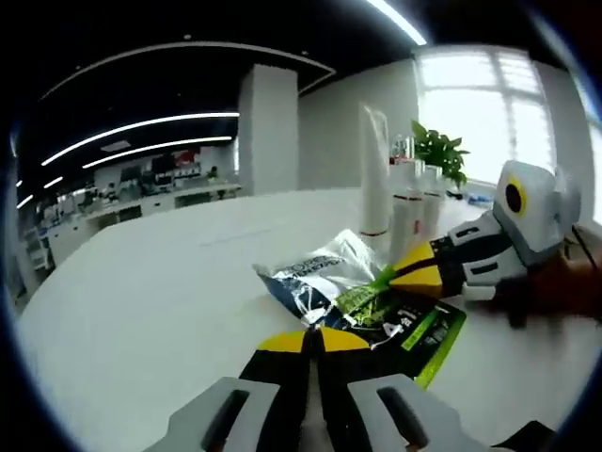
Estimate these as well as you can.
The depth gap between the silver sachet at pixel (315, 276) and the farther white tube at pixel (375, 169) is 0.034 metres.
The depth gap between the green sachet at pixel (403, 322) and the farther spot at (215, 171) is 4.292 metres.
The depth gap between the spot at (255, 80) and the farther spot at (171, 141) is 1.621 metres.
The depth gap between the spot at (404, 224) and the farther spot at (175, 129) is 3.406 metres.
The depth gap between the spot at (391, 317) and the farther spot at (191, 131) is 3.722 metres.
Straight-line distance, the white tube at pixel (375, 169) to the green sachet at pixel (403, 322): 0.157 metres.
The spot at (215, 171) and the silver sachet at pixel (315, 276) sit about 5.149 metres from each other.
